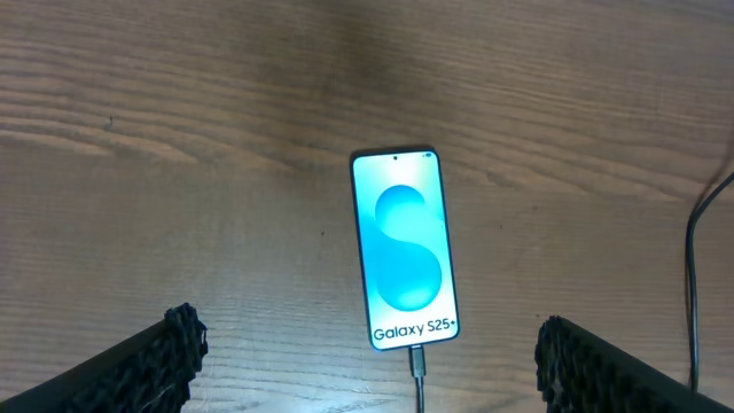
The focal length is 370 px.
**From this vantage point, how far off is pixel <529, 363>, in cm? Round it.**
32

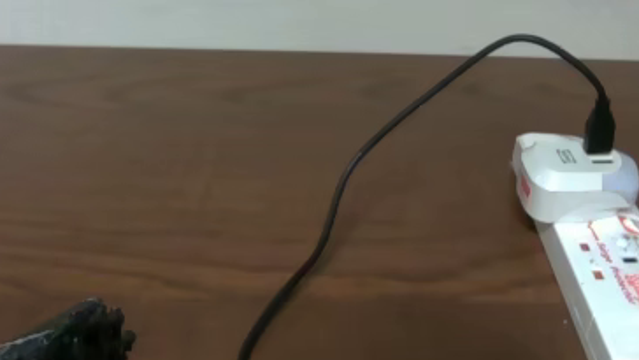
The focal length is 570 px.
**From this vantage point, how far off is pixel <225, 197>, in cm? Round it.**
41

